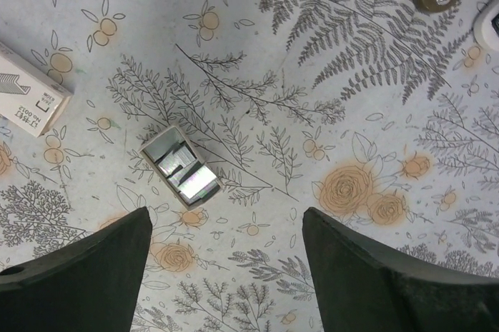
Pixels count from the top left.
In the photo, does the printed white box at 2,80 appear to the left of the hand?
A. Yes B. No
A.
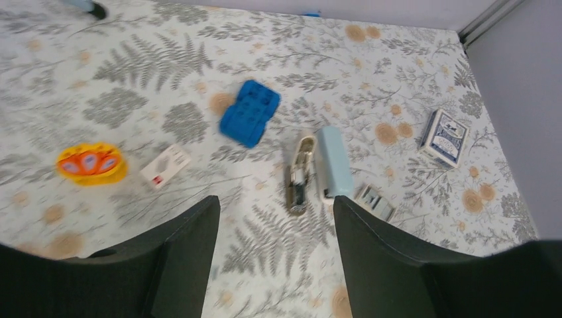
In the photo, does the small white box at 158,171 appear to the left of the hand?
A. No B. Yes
B.
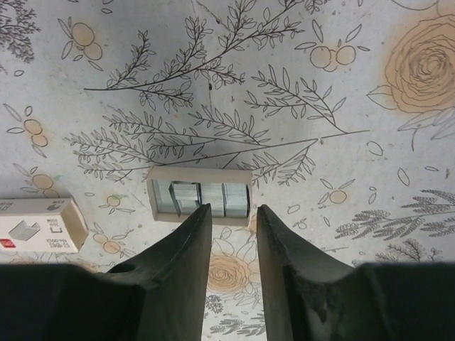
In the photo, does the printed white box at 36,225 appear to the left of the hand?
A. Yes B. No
A.
